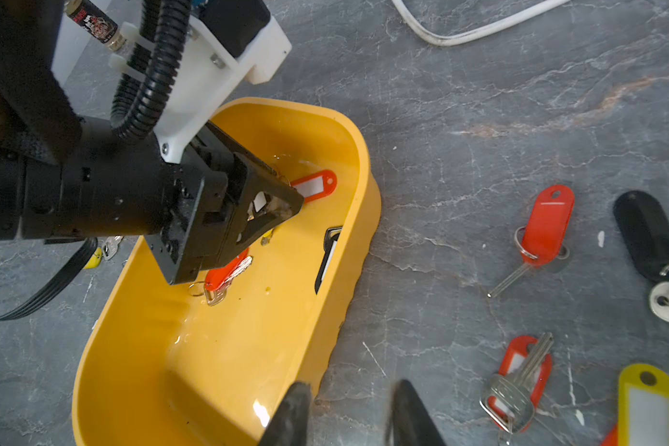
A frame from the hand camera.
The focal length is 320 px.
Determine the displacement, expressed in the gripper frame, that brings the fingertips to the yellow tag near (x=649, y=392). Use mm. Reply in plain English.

142 mm to the right, 56 mm down and 38 mm forward, relative to the hand.

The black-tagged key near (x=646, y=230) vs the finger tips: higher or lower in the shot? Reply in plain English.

In the shot, the black-tagged key near (x=646, y=230) appears higher than the finger tips.

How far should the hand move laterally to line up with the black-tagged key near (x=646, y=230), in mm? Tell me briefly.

160 mm to the right, roughly.

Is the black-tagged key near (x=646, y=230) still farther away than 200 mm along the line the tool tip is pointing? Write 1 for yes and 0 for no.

0

